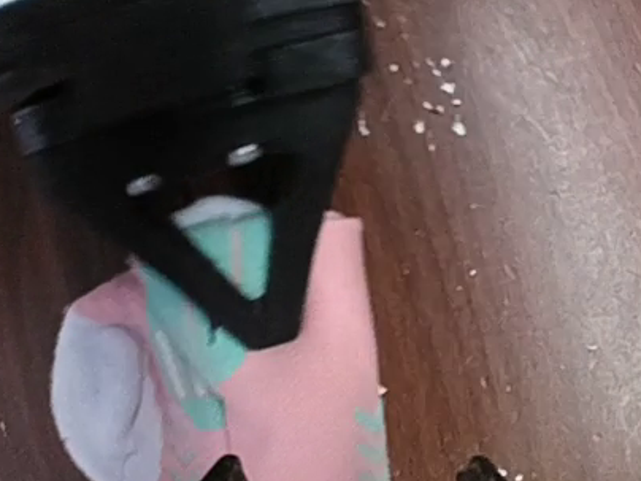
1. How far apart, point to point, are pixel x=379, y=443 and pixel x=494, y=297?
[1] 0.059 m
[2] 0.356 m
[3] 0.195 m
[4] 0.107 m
[1] 0.059 m
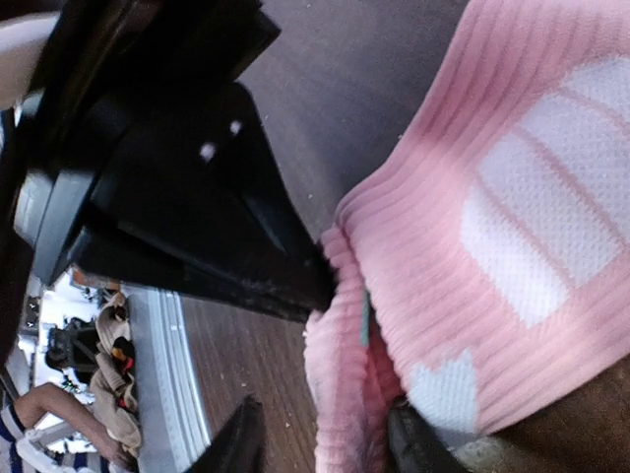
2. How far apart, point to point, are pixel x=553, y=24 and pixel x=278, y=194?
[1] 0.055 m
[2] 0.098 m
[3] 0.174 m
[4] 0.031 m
[2] 0.098 m
